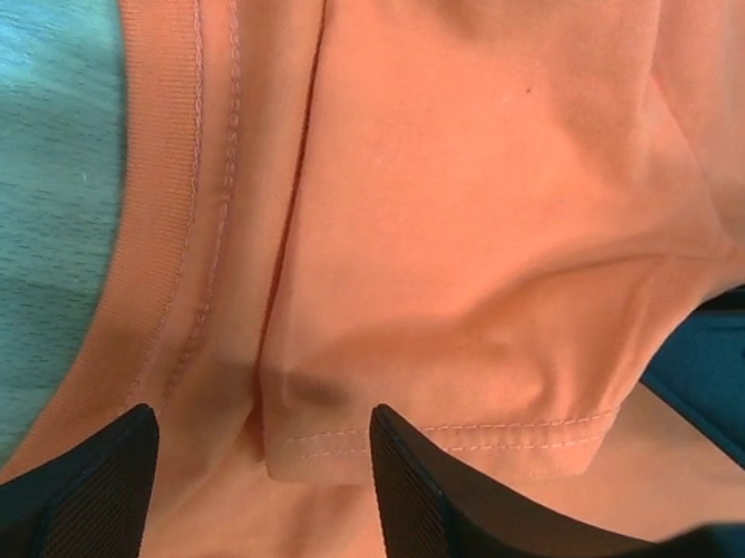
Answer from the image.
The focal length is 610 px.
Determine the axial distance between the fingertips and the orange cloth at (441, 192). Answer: 0.053 m
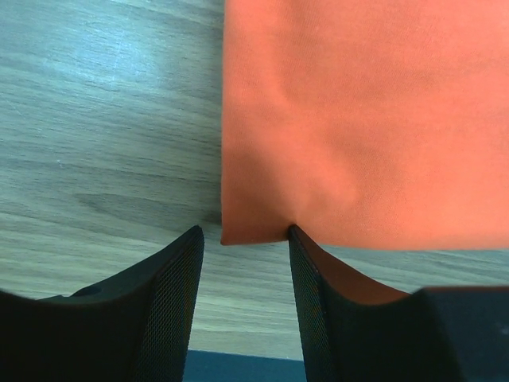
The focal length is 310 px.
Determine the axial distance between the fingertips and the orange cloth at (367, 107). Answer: 0.018 m
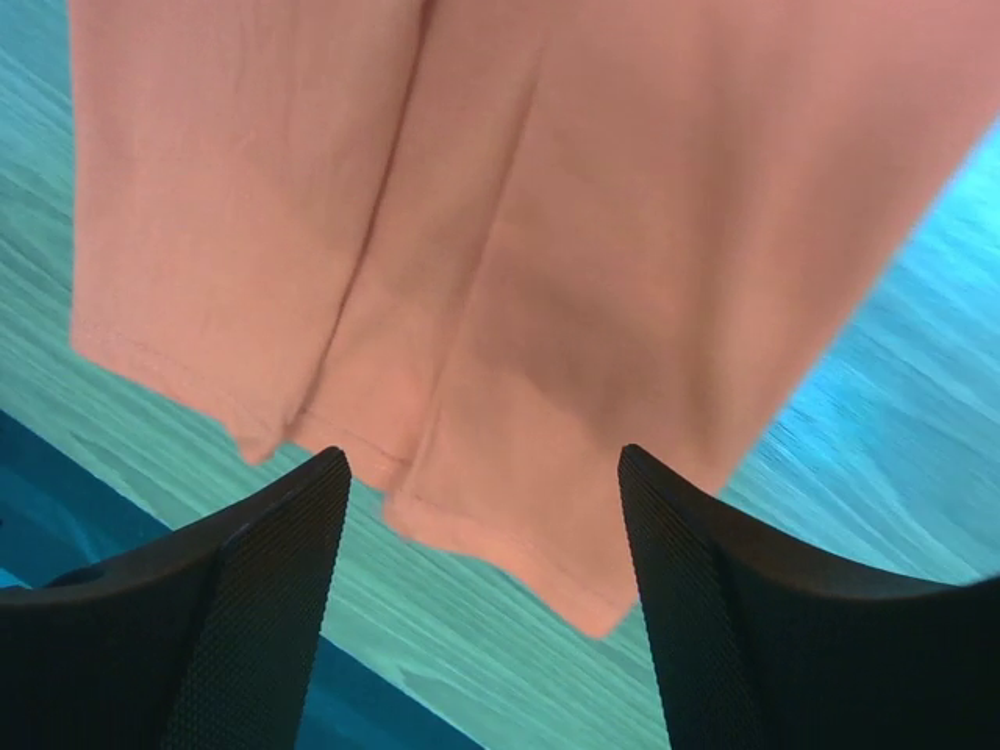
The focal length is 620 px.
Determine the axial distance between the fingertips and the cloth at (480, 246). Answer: 0.065 m
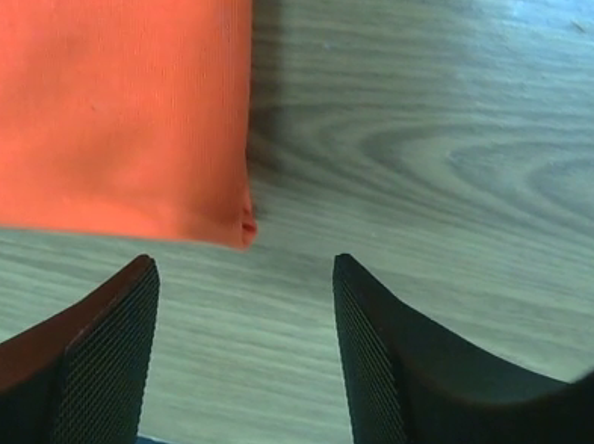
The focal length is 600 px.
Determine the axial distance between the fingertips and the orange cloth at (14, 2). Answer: 0.035 m
